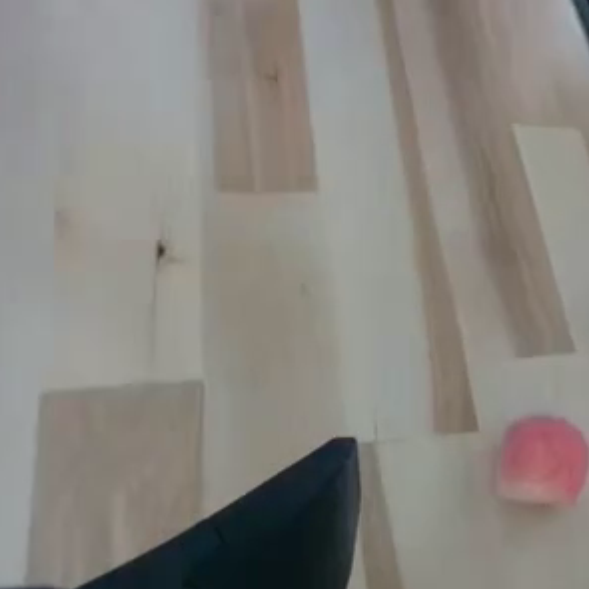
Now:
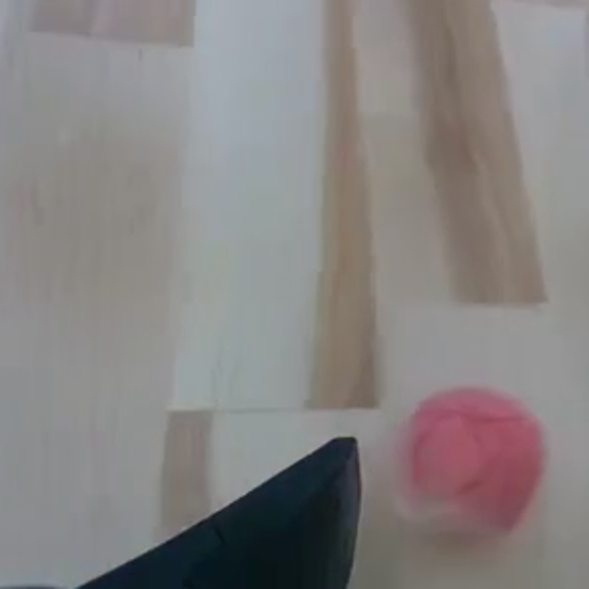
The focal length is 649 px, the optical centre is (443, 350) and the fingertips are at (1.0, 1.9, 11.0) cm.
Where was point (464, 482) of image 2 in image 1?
[539, 476]
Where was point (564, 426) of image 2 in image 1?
out of view
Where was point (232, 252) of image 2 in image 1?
[369, 335]
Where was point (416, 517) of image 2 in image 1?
[510, 501]
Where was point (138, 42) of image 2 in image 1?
[284, 192]
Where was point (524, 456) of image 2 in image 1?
[576, 456]
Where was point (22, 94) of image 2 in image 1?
[221, 239]
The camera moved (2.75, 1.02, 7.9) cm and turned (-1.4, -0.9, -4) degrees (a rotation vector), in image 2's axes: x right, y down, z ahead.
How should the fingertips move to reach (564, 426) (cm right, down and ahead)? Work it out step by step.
Same point in image 1: out of view, so can't triangulate
Estimated depth ≈ 15.1 cm
Right of the camera = (x − centre x) × depth / focal length = (564 − 443) × 15.1 / 649 = 2.8 cm
Down from the camera = (y − centre y) × depth / focal length = (426 − 350) × 15.1 / 649 = 1.8 cm
From the fingertips = (right, down, depth) − fingertips = (2.8, 1.8, 15.1) − (1.0, 1.9, 11.0) = (1.8, -0.1, 4.1) cm
Between the fingers? no
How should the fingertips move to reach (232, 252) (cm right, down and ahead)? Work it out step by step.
Same point in image 1: (369, 335)
Lens distortion: small
Without the rotation = (369, 335) rotated by (1.4, 0.9, 4) degrees = (381, 314)
Shift in x = 381 − 232 = 149 px
Pixels from centre = 381 − 443 = -62 px
Depth = (focal length × move right − pixels from centre × move ahead) / shift = (649 × 2.75 − (-62) × 7.9) / 149 = (1784.75 − (-489.8)) / 149 = 2274.55 / 149 = 15.3 cm
Right of the camera = (x − centre x) × depth / focal length = (232 − 443) × 15.3 / 649 = -5.0 cm
Down from the camera = (y − centre y) × depth / focal length = (252 − 350) × 15.3 / 649 = -2.3 cm
From the fingertips = (right, down, depth) − fingertips = (-5.0, -2.3, 15.3) − (1.0, 1.9, 11.0) = (-6.0, -4.2, 4.3) cm
Between the fingers? no
